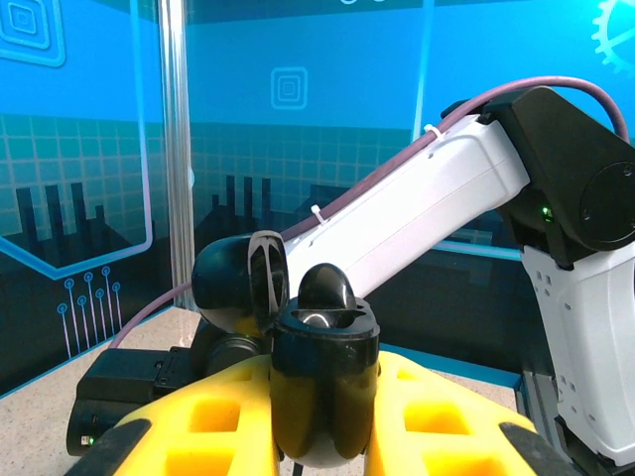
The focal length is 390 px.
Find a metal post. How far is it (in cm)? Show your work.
Location: (180, 242)
Edge pixels: (165, 142), (190, 141)
Span in pixels = sqrt((190 - 165)^2 + (142 - 141)^2) = 25 px
Actual span ≈ 5.2 cm
Distance = focal length * actual span / span in pixels = 390 * 5.2 / 25 = 81.1 cm
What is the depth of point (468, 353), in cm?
70.9
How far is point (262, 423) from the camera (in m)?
0.063
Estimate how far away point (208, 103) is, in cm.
80.0
